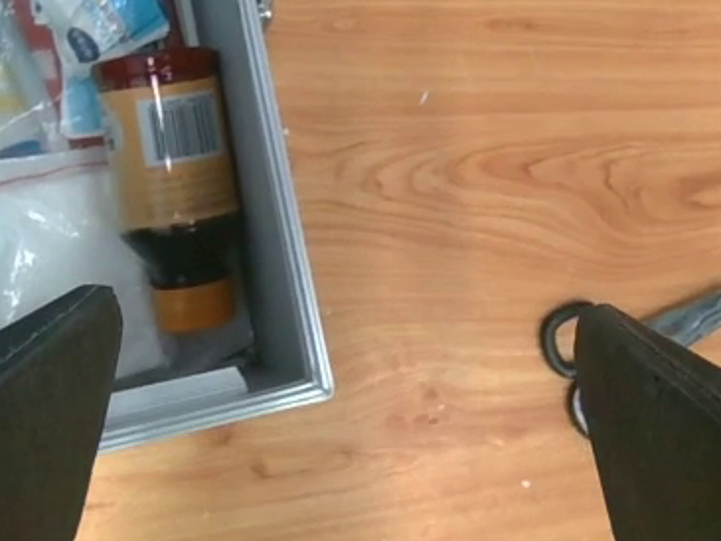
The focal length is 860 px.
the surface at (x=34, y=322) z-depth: 12.5 centimeters
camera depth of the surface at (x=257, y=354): 31.5 centimeters
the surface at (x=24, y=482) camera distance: 11.1 centimeters
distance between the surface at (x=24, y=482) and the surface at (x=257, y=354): 20.5 centimeters
